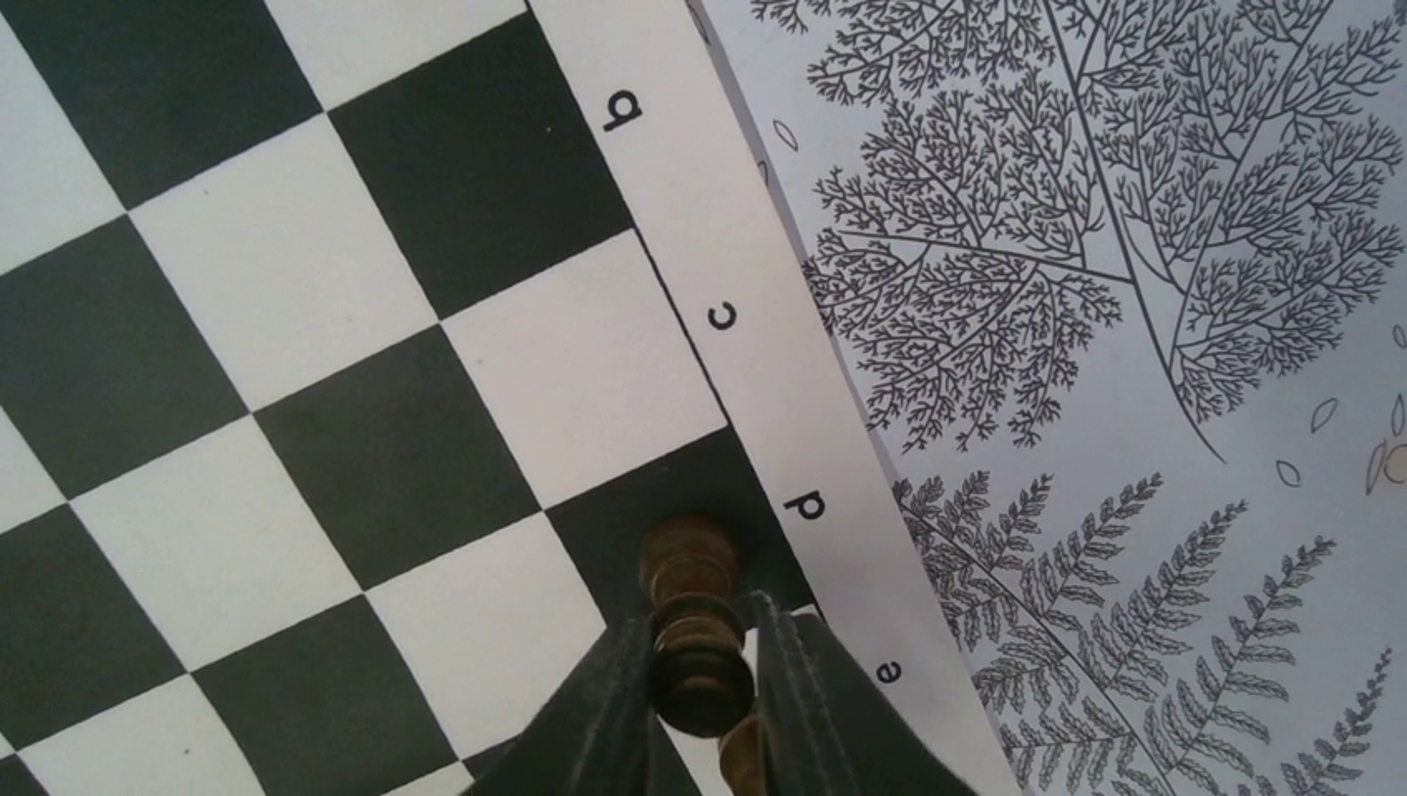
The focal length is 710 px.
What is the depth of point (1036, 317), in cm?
12.5
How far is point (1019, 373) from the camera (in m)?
0.13
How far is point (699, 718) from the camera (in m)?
0.08
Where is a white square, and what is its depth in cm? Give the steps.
Position in the image: (573, 349)
Edges: (538, 276), (631, 468)
Apparent size = √((631 − 538)² + (468 − 276)²) = 213 px
Real size ≈ 3.7 cm
Depth = focal length × real size / apparent size = 710 × 3.7 / 213 = 12.3 cm
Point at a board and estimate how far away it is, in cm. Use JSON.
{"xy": [412, 339], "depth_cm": 12.0}
